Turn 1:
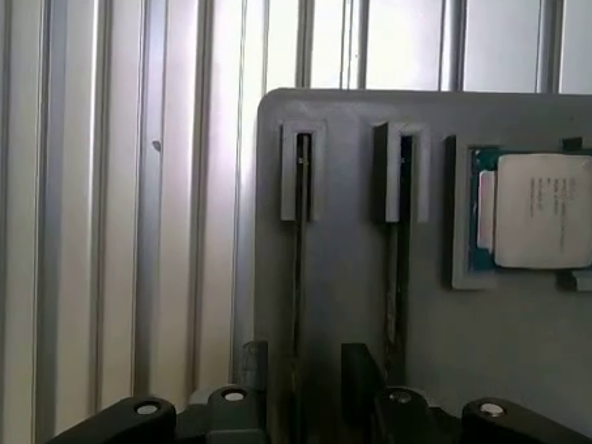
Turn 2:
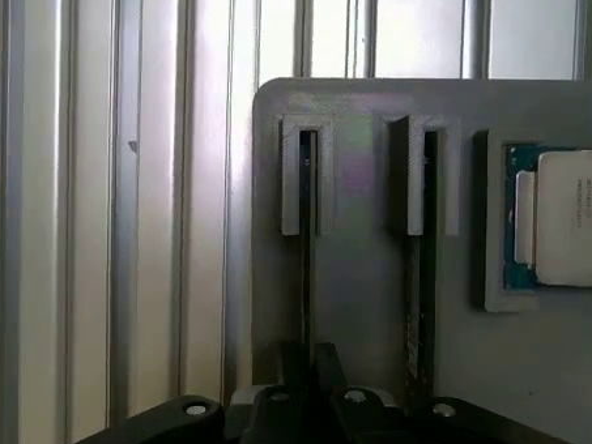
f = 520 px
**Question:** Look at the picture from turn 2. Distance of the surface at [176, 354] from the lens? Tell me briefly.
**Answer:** The surface at [176, 354] sits about 181 mm away.

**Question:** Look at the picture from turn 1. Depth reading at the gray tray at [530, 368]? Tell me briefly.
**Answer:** That's 211 mm.

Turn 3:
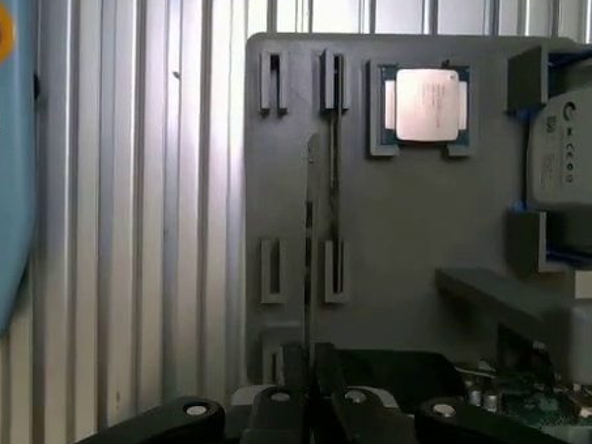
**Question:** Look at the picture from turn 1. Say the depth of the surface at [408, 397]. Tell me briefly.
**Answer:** I'd say 113 mm.

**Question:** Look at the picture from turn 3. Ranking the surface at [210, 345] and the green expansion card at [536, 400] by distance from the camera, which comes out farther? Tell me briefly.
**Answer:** It's the surface at [210, 345].

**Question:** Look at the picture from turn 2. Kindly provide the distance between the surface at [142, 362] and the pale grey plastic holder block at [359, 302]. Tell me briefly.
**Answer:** ~79 mm

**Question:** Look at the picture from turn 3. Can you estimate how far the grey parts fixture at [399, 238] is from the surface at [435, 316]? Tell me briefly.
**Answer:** Roughly 54 mm.

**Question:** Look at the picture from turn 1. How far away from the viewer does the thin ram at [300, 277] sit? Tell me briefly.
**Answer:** 201 mm, roughly.

